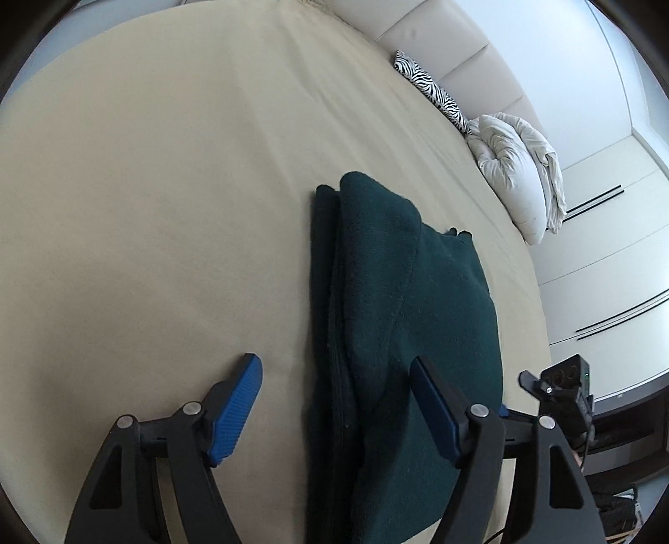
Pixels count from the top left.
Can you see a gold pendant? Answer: no
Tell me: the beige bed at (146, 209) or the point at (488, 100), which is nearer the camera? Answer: Looks like the beige bed at (146, 209).
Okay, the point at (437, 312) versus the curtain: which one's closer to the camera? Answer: I don't see any curtain in this image.
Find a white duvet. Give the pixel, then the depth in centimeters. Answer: (519, 176), 83.4 centimetres
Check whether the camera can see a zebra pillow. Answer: yes
